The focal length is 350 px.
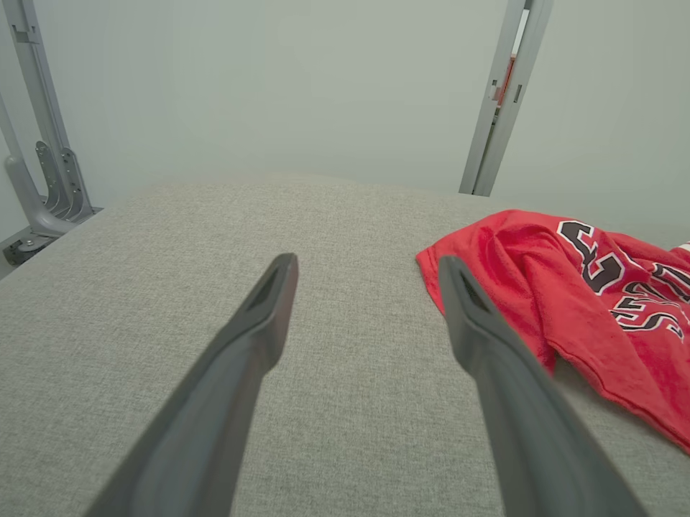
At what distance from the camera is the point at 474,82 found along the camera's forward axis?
2.256 feet

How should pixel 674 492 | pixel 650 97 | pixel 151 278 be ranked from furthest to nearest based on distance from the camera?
pixel 650 97 > pixel 151 278 > pixel 674 492

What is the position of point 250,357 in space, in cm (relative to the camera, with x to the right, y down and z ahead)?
(-2.0, 2.1, 7.7)

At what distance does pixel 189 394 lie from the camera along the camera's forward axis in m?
0.067

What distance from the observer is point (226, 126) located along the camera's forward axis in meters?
0.800

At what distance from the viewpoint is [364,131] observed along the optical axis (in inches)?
30.21

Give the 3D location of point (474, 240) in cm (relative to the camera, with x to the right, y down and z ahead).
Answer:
(10.9, -1.5, 29.2)

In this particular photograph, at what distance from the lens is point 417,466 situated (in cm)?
19.5

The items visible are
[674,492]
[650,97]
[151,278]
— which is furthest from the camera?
[650,97]

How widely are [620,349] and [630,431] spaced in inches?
2.00

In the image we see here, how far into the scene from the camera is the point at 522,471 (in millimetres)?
56

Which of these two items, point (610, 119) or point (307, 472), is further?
point (610, 119)

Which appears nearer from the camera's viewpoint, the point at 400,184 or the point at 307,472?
the point at 307,472

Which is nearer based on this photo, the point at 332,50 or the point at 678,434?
the point at 678,434

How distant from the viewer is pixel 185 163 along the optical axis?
85.9cm

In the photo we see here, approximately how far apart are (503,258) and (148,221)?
0.350 m

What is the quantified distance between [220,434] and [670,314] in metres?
0.346

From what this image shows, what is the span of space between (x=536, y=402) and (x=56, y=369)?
0.274 m

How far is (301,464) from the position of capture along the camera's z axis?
0.192m

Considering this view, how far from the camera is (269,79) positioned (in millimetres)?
734

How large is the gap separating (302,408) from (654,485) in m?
0.209

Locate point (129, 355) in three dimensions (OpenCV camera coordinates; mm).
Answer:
(-142, 64, 233)

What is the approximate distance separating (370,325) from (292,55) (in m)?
0.654
